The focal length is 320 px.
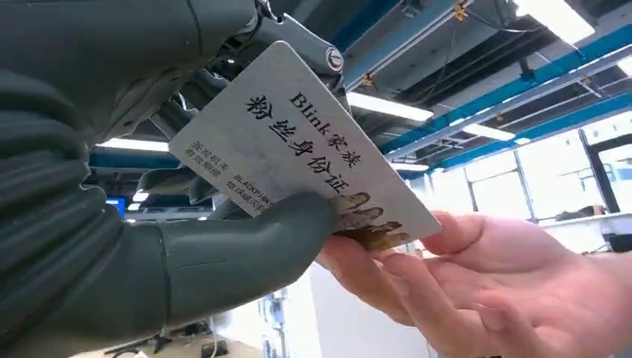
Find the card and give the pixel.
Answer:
(298, 149)

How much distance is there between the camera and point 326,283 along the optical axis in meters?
0.444

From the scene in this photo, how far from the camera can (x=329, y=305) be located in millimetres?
441

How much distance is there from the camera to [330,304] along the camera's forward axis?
442mm
